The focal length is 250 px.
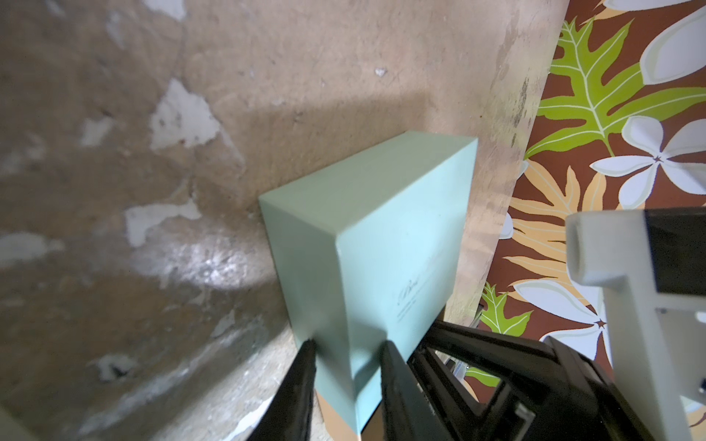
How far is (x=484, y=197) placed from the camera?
0.308 metres

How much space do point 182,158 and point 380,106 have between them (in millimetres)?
82

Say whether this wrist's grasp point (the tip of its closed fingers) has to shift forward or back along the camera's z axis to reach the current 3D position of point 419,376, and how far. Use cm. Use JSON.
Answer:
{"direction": "forward", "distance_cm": 4.6}

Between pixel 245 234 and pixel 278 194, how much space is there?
0.052ft

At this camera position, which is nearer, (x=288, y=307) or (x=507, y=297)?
(x=288, y=307)

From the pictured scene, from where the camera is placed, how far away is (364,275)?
0.229 feet

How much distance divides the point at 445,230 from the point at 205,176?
0.093 metres

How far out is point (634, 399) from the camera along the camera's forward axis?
0.341 ft

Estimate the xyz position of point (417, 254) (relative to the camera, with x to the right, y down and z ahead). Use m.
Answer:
(0.025, 0.013, 0.093)

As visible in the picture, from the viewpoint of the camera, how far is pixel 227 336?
0.274ft

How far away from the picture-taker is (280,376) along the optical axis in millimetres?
110

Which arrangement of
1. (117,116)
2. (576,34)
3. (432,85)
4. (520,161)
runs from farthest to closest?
1. (576,34)
2. (520,161)
3. (432,85)
4. (117,116)

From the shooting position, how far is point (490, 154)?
0.898ft

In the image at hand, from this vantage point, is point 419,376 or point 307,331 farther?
point 419,376

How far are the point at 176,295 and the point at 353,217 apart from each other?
0.053 meters

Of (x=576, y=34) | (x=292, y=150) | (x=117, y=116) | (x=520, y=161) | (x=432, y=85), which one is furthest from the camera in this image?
(x=576, y=34)

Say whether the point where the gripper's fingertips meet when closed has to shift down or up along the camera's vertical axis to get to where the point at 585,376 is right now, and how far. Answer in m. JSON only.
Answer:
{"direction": "down", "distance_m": 0.020}

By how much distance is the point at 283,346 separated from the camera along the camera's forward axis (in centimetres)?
10.5

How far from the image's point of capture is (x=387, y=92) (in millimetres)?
113

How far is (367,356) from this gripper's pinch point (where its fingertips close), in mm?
13

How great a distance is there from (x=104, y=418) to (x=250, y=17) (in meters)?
0.103

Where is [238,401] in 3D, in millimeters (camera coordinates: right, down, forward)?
(-43, 66, 95)

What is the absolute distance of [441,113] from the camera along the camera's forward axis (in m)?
0.159

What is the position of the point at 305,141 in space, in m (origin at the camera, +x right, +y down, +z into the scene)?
(-0.015, -0.025, 0.086)

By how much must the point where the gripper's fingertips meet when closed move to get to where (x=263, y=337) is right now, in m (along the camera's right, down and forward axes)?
(-0.034, -0.007, 0.000)

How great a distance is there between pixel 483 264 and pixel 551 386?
1.170 feet

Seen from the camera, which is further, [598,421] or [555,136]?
[555,136]
